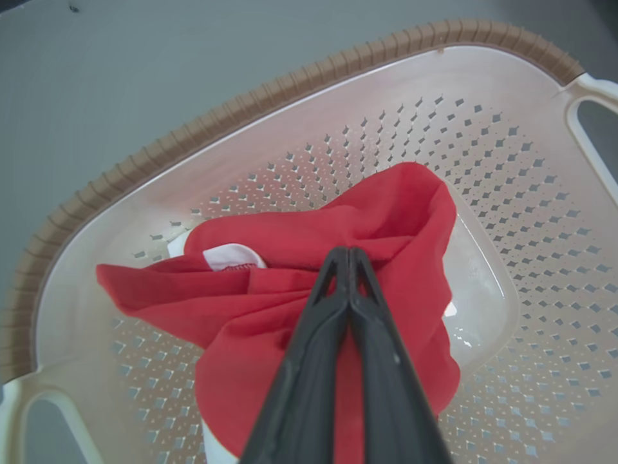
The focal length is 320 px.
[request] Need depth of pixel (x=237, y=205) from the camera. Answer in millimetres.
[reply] 232 millimetres.
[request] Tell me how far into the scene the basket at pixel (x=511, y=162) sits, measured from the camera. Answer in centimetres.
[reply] 19.1 centimetres.
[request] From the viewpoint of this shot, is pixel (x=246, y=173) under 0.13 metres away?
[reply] Nope.
